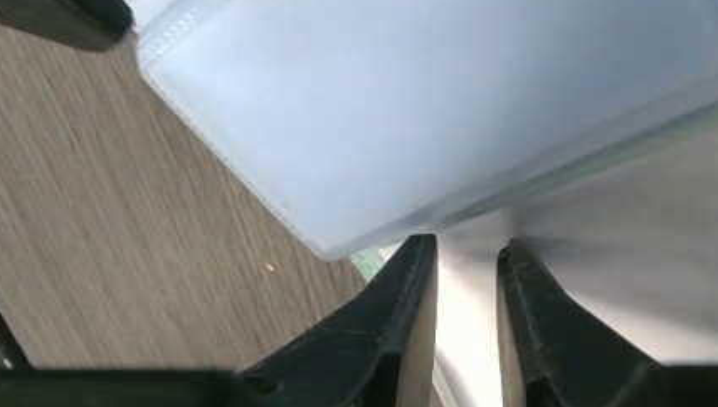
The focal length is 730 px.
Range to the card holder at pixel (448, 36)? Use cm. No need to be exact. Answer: Approx. 11 centimetres
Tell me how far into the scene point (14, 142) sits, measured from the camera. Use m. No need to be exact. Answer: Approx. 0.20 metres
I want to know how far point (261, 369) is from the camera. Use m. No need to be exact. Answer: Approx. 0.09 metres
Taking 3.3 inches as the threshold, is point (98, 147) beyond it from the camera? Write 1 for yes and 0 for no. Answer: 1
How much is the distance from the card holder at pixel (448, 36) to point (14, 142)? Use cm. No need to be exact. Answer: Approx. 13 centimetres
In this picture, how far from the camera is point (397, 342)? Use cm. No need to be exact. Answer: Approx. 9 centimetres
